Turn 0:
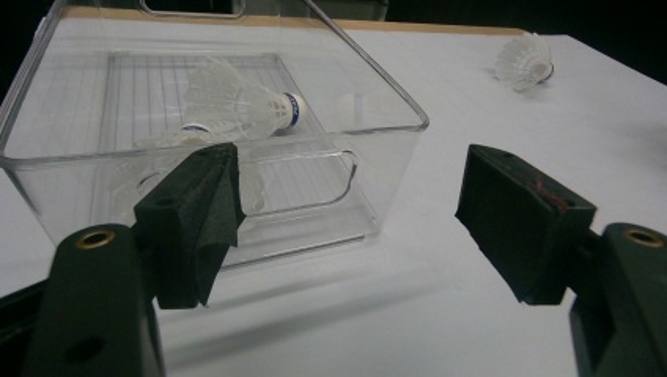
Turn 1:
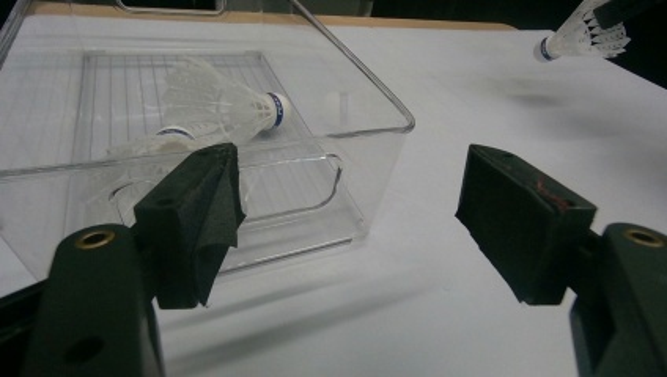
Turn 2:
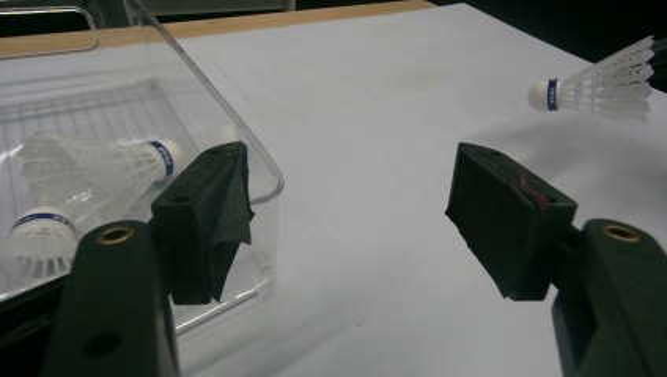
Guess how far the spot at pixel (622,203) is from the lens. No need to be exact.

around 30 cm

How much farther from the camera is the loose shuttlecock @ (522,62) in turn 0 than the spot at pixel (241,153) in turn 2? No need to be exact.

32 cm

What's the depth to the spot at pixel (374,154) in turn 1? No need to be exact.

around 15 cm

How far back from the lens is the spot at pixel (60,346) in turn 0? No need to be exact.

around 5 cm

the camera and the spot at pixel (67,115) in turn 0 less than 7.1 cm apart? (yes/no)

no

